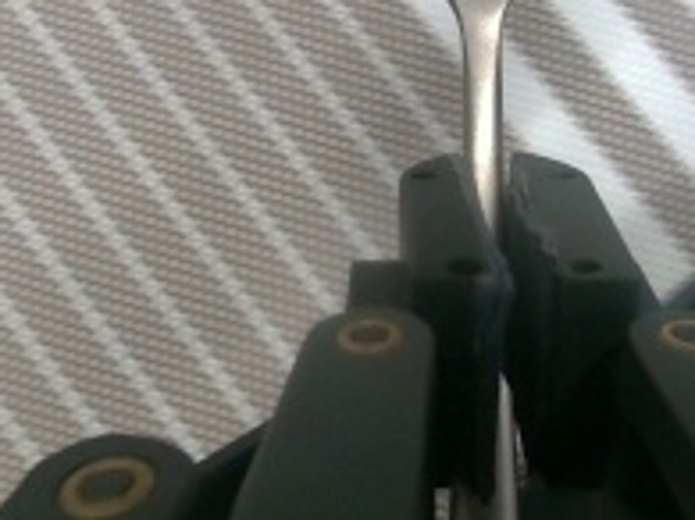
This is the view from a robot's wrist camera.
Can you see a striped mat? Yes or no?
Yes

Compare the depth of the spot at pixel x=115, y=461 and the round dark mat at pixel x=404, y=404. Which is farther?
I'd need a view that shows the round dark mat, and this one doesn't.

